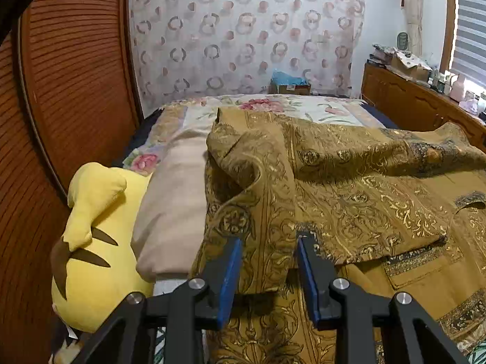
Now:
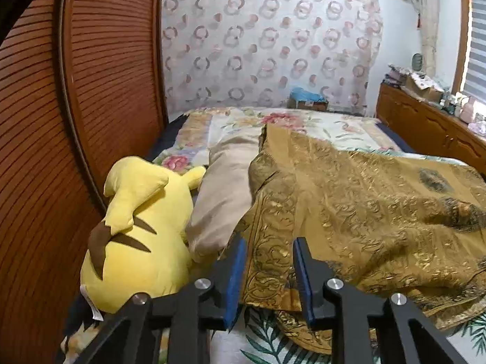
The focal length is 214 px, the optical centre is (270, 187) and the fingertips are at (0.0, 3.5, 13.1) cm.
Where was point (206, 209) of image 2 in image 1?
[145, 222]
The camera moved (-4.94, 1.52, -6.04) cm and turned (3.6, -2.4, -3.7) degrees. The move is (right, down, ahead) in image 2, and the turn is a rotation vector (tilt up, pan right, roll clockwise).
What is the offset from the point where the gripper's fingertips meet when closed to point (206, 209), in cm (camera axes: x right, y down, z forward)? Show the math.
Match in image 1: (145, 222)
Lens distortion: too large to triangulate
Depth by eye ≈ 27.0 cm
Right of the camera ≈ -8.4 cm
Down from the camera ≈ 2.8 cm
Offset = (right, down, depth) - fingertips = (-8.4, 2.8, 27.0) - (0.0, 3.5, 13.1) = (-8.4, -0.7, 13.9) cm
If I closed now, would that point be between the fingertips? no
